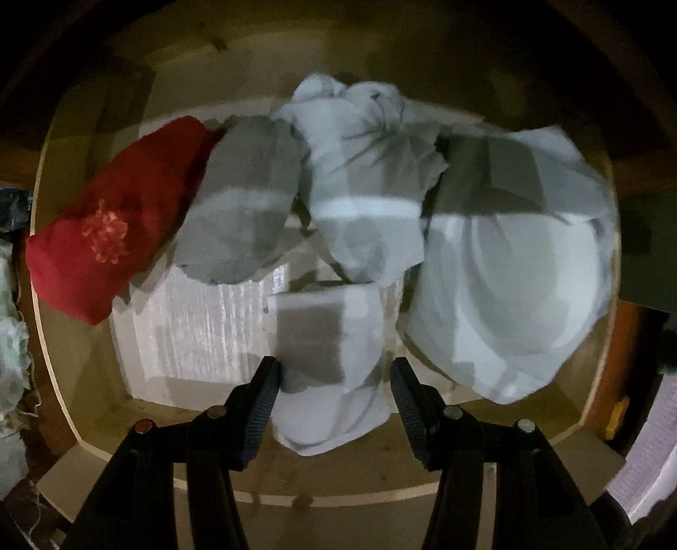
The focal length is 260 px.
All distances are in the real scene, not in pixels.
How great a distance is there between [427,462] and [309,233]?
131mm

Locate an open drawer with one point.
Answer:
(338, 473)

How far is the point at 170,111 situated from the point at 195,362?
189 mm

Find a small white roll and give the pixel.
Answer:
[330,338]

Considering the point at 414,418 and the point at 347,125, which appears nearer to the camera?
the point at 414,418

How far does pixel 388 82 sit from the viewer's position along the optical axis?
133 millimetres

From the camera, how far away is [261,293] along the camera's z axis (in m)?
0.16

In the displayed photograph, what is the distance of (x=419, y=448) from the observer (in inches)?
2.80

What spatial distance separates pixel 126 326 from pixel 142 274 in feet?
0.15

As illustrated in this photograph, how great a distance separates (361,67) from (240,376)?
235 millimetres

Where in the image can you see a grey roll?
[240,211]

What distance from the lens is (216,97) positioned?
0.13 metres

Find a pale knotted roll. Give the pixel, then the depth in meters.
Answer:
(363,169), 0.110 meters

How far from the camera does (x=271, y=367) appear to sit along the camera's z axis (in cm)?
11.1

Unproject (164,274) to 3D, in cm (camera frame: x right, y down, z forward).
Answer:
(-11.7, -1.0, 15.1)

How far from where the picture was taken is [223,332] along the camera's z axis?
162 mm

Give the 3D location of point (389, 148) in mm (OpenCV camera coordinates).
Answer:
(27, -69, 111)

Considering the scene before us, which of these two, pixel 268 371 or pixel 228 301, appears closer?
pixel 268 371

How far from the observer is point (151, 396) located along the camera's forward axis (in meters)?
0.17

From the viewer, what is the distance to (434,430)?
7.0 cm

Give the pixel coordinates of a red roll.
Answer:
(105, 236)

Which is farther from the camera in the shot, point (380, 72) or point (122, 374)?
point (122, 374)
